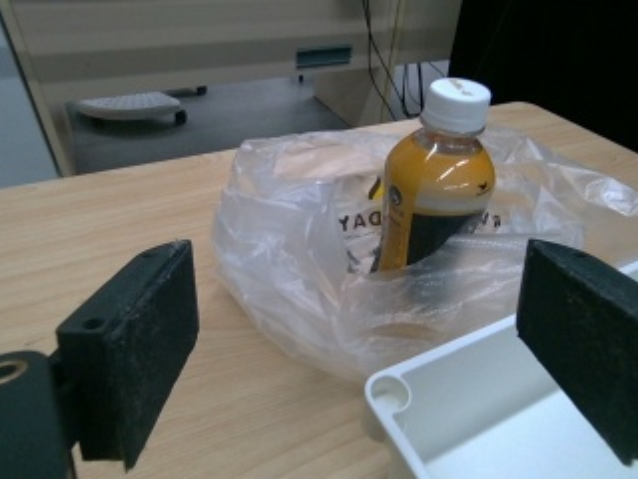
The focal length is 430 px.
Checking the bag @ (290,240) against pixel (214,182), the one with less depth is the bag @ (290,240).
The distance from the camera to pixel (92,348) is 6.3 cm.
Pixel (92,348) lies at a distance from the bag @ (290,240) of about 18.9 cm.
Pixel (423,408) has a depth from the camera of 20.4 cm.
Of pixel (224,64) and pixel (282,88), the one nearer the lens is pixel (224,64).
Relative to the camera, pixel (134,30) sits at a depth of 121.7 cm.
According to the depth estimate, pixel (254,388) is 26.2 cm from the camera.
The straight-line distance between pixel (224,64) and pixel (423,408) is 138.8 cm.
